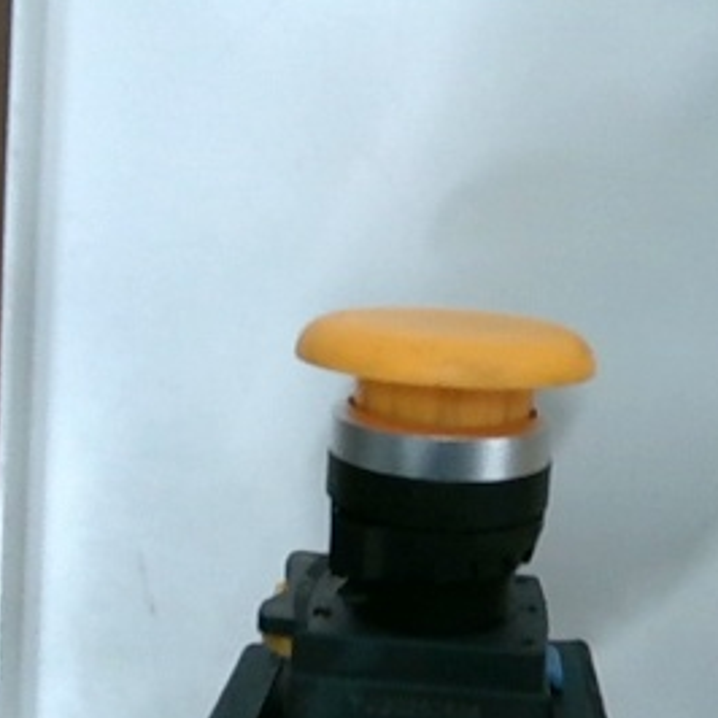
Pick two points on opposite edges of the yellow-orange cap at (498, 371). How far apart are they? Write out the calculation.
Real size ≈ 3.4 cm
Edges: (338, 371), (595, 371)
Size in pixels = 595 − 338 = 257 px
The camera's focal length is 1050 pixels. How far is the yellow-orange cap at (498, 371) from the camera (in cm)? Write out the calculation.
Distance from the camera = focal length × real size / size in pixels = 1050 × 3.4 / 257 = 13.9 cm
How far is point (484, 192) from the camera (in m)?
0.185
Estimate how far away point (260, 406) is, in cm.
19.2
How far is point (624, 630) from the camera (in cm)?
19.9
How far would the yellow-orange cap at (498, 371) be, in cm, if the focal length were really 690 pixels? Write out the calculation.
Distance from the camera = focal length × real size / size in pixels = 690 × 3.4 / 257 = 9.1 cm
